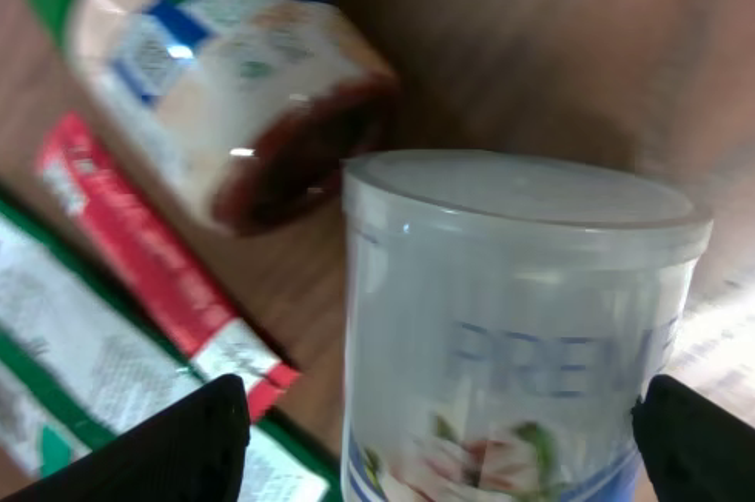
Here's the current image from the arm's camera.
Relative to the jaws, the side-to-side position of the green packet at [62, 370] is 17.7cm left.
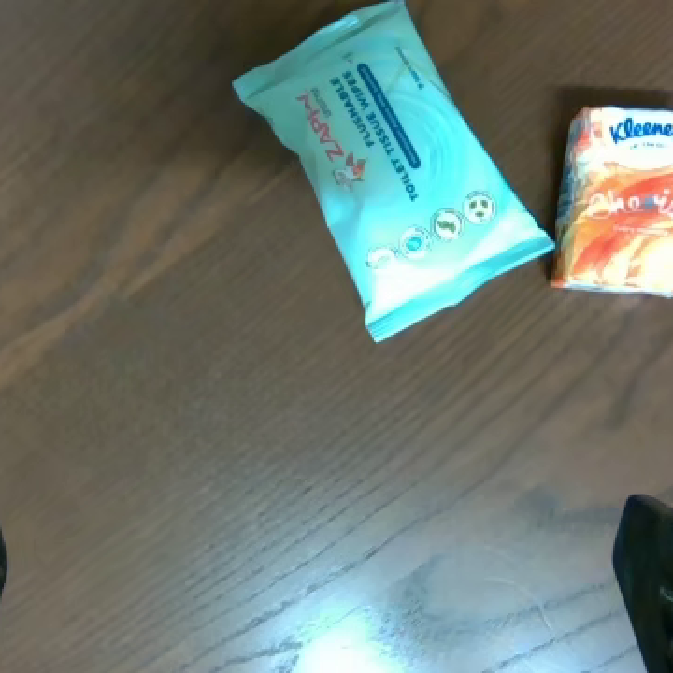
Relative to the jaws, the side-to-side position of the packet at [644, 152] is 13.6cm right.
